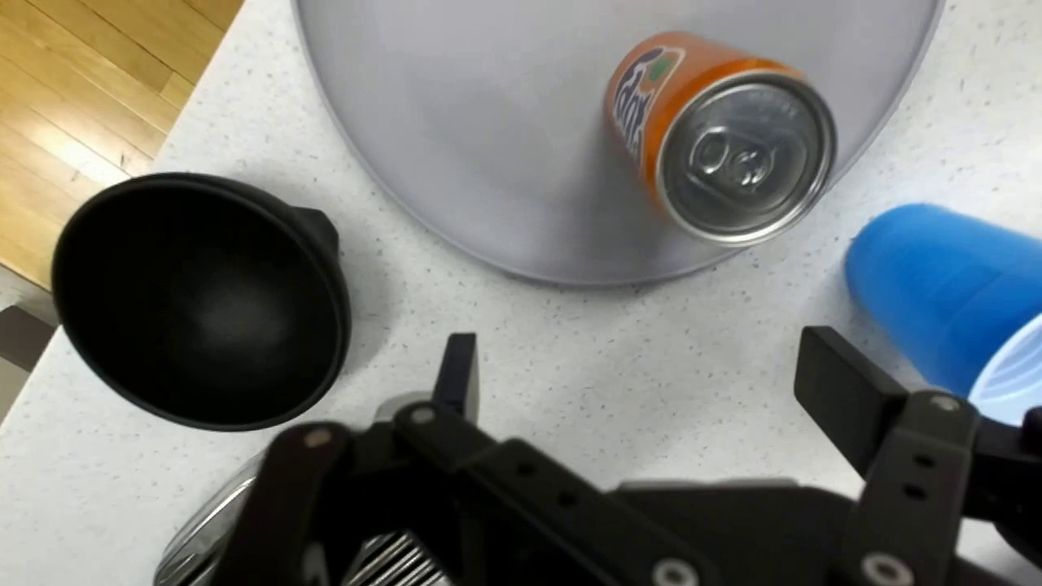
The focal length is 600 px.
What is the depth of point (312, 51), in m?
0.259
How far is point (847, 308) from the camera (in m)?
0.317
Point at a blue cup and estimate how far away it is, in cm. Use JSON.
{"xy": [942, 269], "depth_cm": 24.1}
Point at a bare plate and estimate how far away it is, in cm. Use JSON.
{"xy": [465, 80], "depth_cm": 26.6}
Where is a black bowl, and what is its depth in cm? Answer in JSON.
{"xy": [200, 290], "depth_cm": 29.1}
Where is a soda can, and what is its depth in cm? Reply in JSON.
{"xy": [718, 112], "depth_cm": 17.4}
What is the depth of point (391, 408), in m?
0.346
